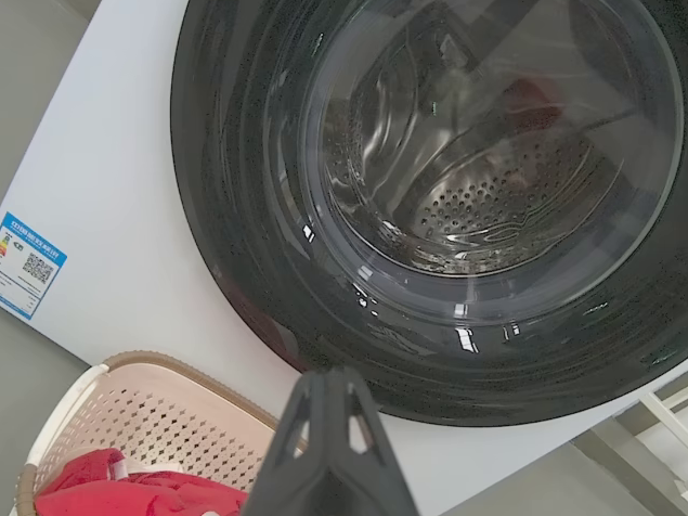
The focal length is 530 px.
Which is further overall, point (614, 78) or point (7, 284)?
point (7, 284)

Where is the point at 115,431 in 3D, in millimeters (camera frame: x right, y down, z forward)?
(-214, 163, 482)

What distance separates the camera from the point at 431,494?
57.3 cm

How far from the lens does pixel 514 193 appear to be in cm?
43.6

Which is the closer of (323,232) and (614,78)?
(614,78)

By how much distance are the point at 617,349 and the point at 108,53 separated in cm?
45.2

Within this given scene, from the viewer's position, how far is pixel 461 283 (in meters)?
0.47

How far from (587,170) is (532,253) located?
0.262 feet

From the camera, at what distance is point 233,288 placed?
449 millimetres

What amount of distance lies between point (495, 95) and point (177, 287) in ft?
1.03

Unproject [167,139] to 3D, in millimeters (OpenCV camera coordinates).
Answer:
(-136, -91, 409)

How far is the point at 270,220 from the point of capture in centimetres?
43.1

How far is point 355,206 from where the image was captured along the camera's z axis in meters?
0.45

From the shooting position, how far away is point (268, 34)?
0.36 m

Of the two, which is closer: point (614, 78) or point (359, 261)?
point (614, 78)

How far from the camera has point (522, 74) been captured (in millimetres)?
394

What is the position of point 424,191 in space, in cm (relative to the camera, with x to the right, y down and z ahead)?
(6.7, -5.6, 44.7)

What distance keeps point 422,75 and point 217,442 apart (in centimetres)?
37.2

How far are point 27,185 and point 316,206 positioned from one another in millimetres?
242

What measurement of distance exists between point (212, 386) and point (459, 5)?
1.226 ft

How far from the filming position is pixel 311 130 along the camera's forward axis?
41.7 centimetres
